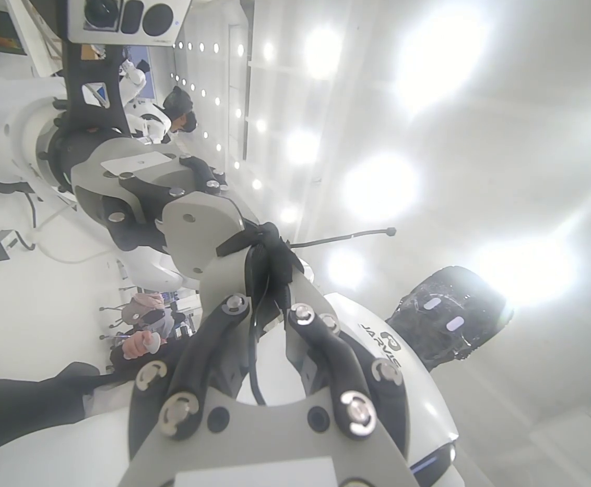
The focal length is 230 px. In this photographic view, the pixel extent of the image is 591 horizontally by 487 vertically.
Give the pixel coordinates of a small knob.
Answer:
(390, 231)

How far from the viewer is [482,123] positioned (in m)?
3.21

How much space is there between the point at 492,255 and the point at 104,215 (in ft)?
13.79

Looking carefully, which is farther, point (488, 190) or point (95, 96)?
point (488, 190)

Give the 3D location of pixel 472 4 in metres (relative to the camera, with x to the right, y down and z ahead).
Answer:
(2.090, -2.849, 3.141)

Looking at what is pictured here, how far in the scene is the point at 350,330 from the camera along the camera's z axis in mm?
335

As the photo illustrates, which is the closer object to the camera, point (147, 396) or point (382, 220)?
point (147, 396)

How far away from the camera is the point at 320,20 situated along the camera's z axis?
168.74 inches

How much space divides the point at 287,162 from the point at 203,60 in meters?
3.88

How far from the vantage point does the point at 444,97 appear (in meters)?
3.40

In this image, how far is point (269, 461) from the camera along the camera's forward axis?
5.0cm

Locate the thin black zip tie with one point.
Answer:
[253, 344]

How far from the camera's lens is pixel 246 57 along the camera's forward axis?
5.57 metres

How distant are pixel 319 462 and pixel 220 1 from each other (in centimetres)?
817.8

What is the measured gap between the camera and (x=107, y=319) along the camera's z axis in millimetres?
3363

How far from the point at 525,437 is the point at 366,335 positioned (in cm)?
517.3

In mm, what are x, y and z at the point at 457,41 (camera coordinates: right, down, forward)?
(2006, -2525, 3258)

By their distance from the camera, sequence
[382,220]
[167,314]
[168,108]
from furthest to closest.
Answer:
[382,220], [167,314], [168,108]

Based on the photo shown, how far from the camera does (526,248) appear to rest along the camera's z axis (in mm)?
3144
